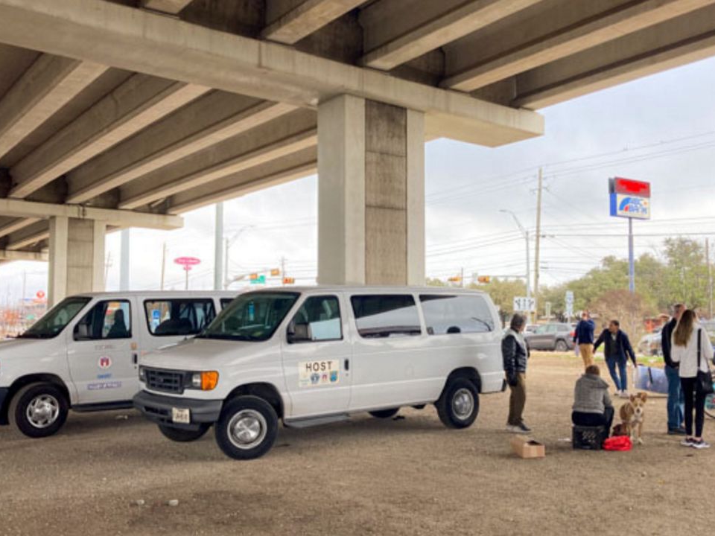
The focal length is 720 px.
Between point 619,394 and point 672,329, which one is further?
point 619,394

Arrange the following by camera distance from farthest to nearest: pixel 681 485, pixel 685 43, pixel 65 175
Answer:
pixel 65 175, pixel 685 43, pixel 681 485

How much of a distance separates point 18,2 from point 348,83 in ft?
18.8

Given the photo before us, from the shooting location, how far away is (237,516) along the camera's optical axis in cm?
650

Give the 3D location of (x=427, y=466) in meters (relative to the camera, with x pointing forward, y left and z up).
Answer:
(8.39, -0.82, -2.33)

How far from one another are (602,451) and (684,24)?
8174 millimetres

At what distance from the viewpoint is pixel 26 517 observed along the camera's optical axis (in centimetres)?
664

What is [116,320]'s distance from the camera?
11.3 metres

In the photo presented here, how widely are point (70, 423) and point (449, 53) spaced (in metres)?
10.3

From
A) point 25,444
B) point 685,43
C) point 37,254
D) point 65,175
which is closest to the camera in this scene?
point 25,444

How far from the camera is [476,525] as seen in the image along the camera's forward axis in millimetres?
6081

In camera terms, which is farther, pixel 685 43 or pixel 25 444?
pixel 685 43

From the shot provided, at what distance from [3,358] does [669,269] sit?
75.6 m

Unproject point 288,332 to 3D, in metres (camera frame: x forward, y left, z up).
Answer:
(9.13, 0.86, -0.81)

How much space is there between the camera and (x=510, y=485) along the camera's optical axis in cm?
742

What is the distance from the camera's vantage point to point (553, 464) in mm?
8439

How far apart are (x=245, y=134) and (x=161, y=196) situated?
997 cm

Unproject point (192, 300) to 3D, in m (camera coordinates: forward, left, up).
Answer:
(11.79, 2.65, -0.52)

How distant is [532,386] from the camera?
56.7ft

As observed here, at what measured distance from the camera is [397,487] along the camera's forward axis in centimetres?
741

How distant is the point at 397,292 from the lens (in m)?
10.4

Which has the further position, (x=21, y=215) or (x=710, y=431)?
(x=21, y=215)

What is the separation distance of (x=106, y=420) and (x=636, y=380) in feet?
35.3
